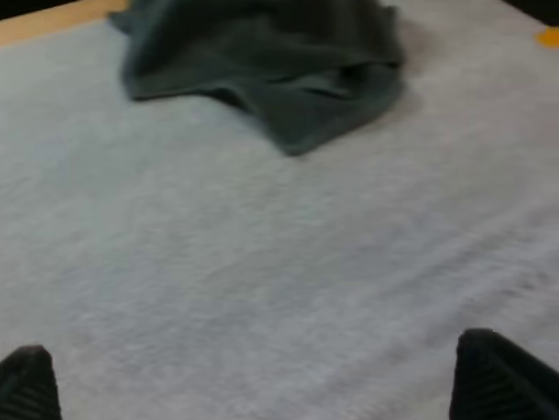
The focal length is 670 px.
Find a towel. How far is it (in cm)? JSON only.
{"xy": [267, 48], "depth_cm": 60.5}
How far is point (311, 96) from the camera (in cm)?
58.5
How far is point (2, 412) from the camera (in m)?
0.08
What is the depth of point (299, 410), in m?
0.40
